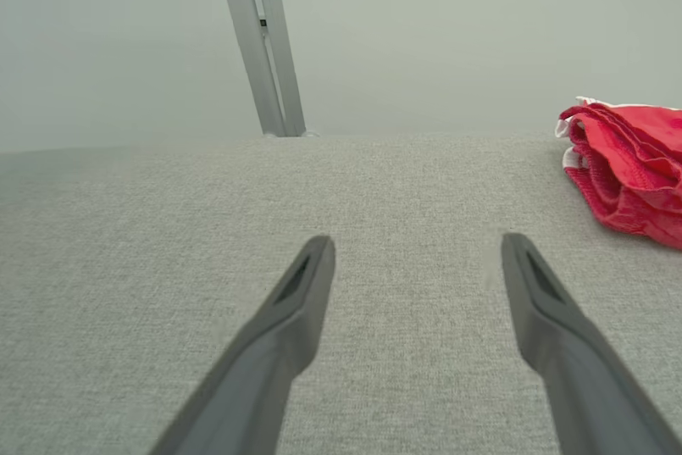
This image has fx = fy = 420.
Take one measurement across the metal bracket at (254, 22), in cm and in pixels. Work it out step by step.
Actual size ≈ 7.9 cm
Edges: (234, 27), (283, 16)
Size in the image = √((283 - 234)² + (27 - 16)²) = 50 px
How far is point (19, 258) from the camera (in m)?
0.261
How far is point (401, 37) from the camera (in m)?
0.635
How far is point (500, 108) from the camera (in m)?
0.696
